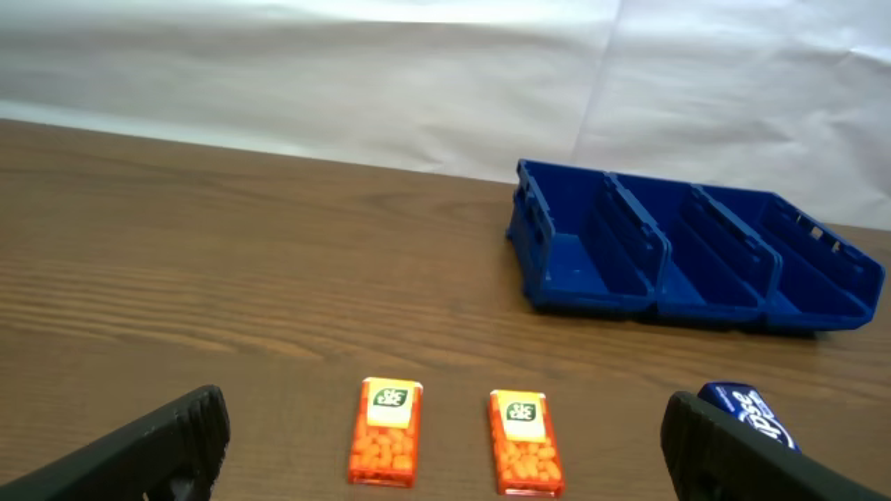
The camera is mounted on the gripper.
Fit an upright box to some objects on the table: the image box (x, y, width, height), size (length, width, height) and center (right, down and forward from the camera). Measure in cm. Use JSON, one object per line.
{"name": "orange tic tac box", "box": [348, 377, 75, 110], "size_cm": [5.9, 3.8, 1.5], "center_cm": [-3.5, 10.8, 26.8]}

